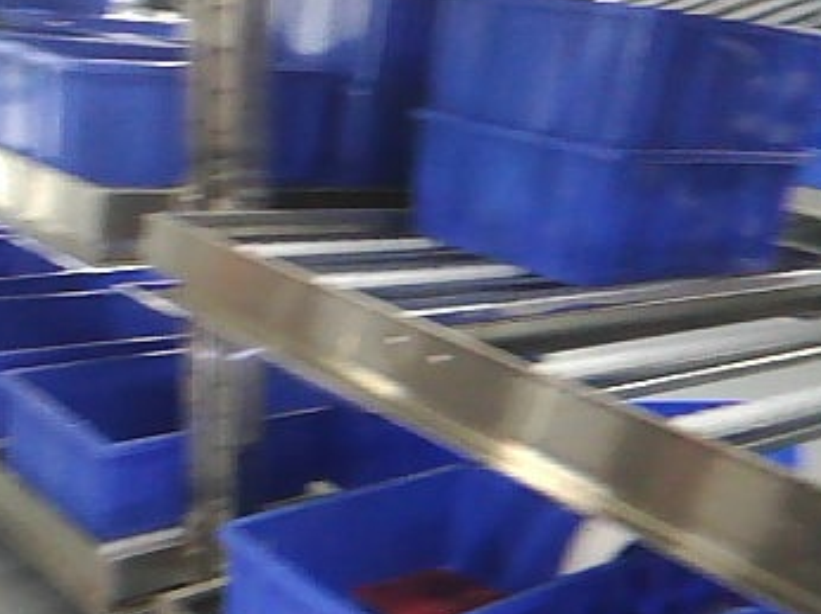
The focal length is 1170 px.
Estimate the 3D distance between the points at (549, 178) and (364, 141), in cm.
45.7
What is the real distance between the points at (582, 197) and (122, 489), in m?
0.823
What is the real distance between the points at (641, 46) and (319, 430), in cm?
84.8
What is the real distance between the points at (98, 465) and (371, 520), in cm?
45.9
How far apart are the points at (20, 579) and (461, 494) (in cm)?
101.3
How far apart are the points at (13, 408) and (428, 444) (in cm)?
74.2
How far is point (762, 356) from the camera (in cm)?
128.3
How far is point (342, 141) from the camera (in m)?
1.853
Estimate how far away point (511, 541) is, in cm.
176.3
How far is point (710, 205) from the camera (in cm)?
150.2
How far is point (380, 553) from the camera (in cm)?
169.8
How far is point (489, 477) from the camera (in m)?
1.788
